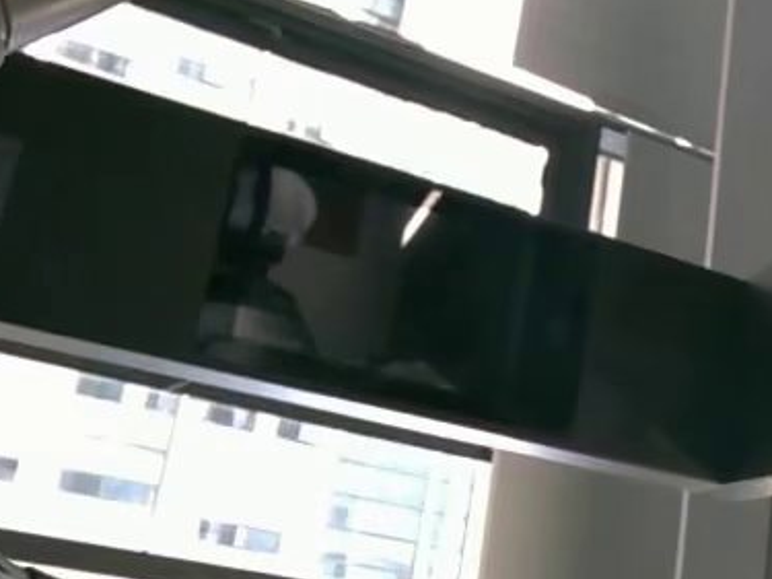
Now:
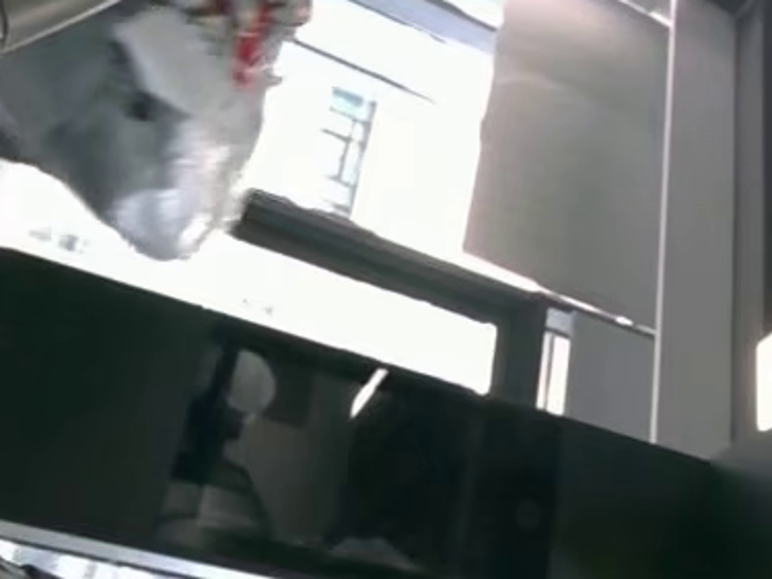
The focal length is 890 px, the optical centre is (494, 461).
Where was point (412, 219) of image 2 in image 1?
[462, 33]
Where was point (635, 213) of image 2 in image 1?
[699, 21]
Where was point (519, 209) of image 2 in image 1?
[574, 18]
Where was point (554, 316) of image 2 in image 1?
[609, 137]
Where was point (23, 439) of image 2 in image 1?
[69, 257]
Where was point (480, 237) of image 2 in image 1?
[533, 51]
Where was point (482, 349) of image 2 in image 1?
[534, 172]
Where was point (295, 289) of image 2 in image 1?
[339, 111]
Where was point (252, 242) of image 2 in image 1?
[292, 58]
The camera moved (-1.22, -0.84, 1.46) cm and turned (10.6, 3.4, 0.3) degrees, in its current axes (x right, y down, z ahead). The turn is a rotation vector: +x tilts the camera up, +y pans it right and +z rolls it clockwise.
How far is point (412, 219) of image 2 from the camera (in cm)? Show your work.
Match in image 1: (462, 33)
Lens distortion: small
With the camera's turn undone = (462, 33) rotated by (-10.6, -3.4, -0.3) degrees = (411, 220)
Parallax in x = 411 - 412 = -1 px, too small to triangulate
Depth by eye: about 326.2 cm
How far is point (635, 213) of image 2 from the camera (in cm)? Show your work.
Match in image 1: (699, 21)
Lens distortion: small
With the camera's turn undone = (699, 21) rotated by (-10.6, -3.4, -0.3) degrees = (630, 214)
Parallax in x = 630 - 635 = -5 px, too small to triangulate
Depth by eye: about 370.4 cm
